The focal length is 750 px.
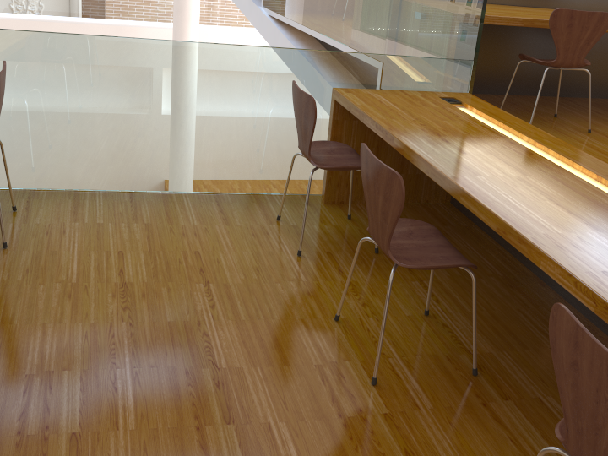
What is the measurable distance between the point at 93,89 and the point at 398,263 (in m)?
1.96

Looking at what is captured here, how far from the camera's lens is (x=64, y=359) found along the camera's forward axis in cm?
240

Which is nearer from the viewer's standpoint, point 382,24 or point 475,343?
point 475,343

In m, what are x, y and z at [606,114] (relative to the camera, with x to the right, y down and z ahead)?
(2.00, -0.75, 4.85)

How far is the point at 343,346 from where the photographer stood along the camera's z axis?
2602mm

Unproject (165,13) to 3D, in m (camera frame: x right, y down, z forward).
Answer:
(-2.60, -4.05, 14.07)

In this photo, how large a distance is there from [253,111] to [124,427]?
2.01 m

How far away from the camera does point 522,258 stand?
3389mm

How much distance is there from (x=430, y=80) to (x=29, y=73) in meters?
1.96

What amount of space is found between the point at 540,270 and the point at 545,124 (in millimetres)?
1464

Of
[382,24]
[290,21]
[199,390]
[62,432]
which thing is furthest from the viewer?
[290,21]

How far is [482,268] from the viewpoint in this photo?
331 centimetres

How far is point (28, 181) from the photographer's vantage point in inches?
146

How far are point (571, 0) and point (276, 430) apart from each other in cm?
409

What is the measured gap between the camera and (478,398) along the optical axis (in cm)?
238

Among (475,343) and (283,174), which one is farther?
(283,174)

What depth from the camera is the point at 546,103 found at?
16.4 feet

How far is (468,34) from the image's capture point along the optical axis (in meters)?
3.89

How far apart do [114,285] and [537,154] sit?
5.58ft

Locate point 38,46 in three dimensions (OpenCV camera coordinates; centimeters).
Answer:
(-122, -84, 346)

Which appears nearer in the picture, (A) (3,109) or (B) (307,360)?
(B) (307,360)

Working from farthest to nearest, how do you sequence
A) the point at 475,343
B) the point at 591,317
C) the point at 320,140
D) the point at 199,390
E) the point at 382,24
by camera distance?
the point at 382,24
the point at 320,140
the point at 591,317
the point at 475,343
the point at 199,390

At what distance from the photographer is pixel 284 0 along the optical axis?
6.70m
